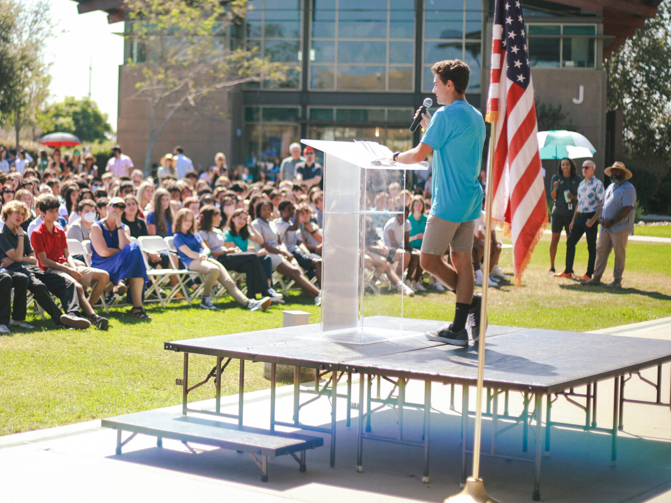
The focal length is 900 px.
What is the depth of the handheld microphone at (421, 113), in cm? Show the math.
Edges: (430, 97), (410, 132)
Physical size parallel to the image plane ≈ 25.8 cm
Size in the image = √((430 - 410)² + (132 - 97)²) = 40 px
Distance = focal length · physical size / size in the image = 900 · 25.8 / 40 = 580.5 cm
